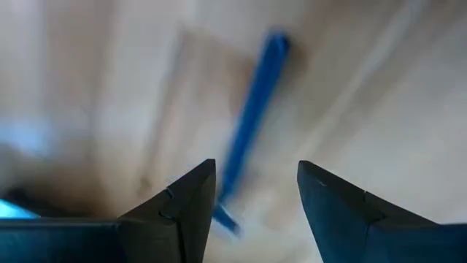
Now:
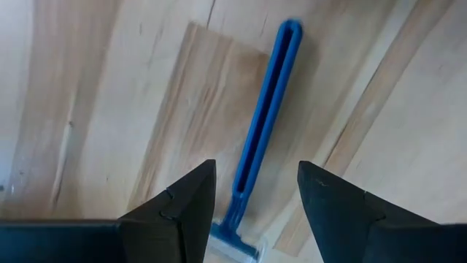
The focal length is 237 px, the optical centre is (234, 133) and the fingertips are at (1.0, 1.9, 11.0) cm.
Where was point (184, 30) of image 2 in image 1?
[178, 33]
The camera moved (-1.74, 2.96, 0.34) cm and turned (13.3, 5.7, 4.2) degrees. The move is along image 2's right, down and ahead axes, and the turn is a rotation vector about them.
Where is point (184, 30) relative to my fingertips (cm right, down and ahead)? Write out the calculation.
In image 1: (178, 33)
Lens distortion: small
With the camera's turn undone = (178, 33) rotated by (-13.3, -5.7, -4.2) degrees = (152, 96)
Shift in y = 96 - 30 = 66 px
Pixels from centre = 96 - 133 = -37 px
Depth = (focal length × move down - pixels from centre × move ahead) / shift = (237 × 2.96 - (-37) × 0.34) / 66 = (701.52 - (-12.58)) / 66 = 714.1 / 66 = 10.8 cm
Right of the camera = (x - centre x) × depth / focal length = (184 - 234) × 10.8 / 237 = -2.3 cm
Down from the camera = (y - centre y) × depth / focal length = (30 - 133) × 10.8 / 237 = -4.7 cm
Offset = (right, down, depth) - fingertips = (-2.3, -4.7, 10.8) - (1.0, 1.9, 11.0) = (-3.3, -6.6, -0.2) cm
Would closing now pinch that exact spot? no
